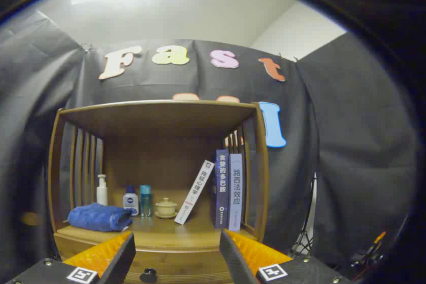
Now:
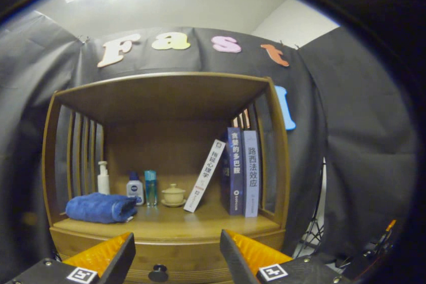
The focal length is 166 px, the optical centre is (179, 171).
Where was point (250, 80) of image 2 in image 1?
[238, 106]
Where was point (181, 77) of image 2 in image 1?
[174, 104]
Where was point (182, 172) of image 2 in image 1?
[175, 187]
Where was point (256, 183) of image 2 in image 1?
[239, 201]
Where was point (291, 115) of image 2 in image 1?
[282, 133]
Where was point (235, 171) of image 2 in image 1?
[221, 190]
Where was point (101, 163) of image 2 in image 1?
[100, 176]
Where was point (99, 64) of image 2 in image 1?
[100, 76]
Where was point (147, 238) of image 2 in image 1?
[140, 245]
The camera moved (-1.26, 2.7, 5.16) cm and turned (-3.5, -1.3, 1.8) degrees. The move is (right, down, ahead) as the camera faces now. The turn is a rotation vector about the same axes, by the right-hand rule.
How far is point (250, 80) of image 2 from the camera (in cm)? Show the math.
In image 1: (238, 106)
Lens distortion: too large to triangulate
Depth ≈ 29.5 cm
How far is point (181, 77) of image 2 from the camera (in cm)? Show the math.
In image 1: (174, 104)
Lens distortion: too large to triangulate
Depth ≈ 30.1 cm
